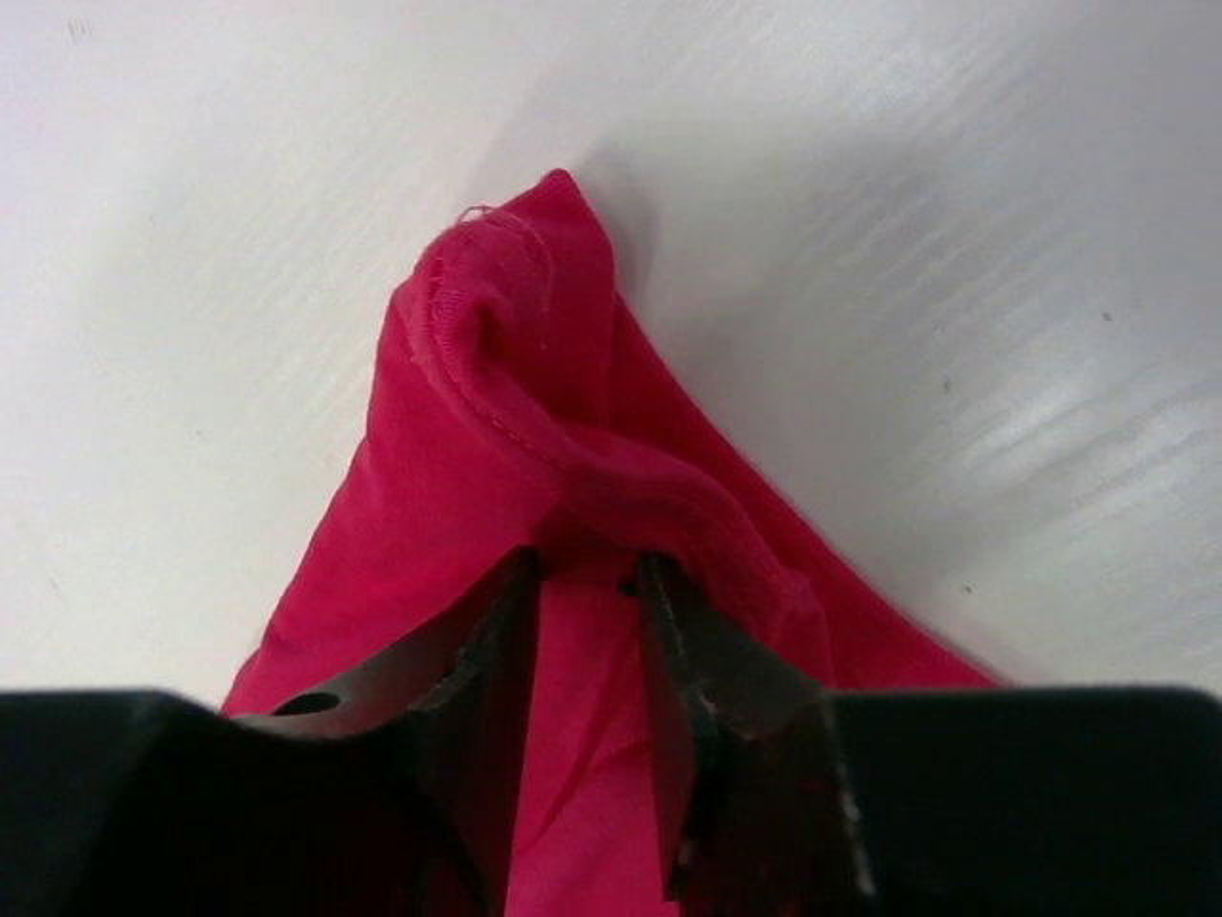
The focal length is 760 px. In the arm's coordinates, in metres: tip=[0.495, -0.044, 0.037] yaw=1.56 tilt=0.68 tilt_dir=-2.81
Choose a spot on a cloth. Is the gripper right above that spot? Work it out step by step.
Cloth: pixel (531, 421)
Where the gripper would land: (588, 561)
Offset right in the image ≈ -0.005 m
Offset up in the image ≈ 0.031 m
Image right, in the arm's axes = (cos(yaw), sin(yaw)) = (cos(1.56), sin(1.56)) = (0.011, 1.000)
Image up, in the arm's axes = (-sin(yaw), cos(yaw)) = (-1.000, 0.011)
Move = offset right · image right + offset up · image up = -0.005 · (0.011, 1.000) + 0.031 · (-1.000, 0.011) = (-0.031, -0.005) m
Target = tip + move = (0.495, -0.044) + (-0.031, -0.005) = (0.464, -0.049) m
Distance to move = √((-0.031)² + (-0.005)²) = 0.031 m
Lined up (within 0.02 m)? 0.031 ≥ 0.02, so no
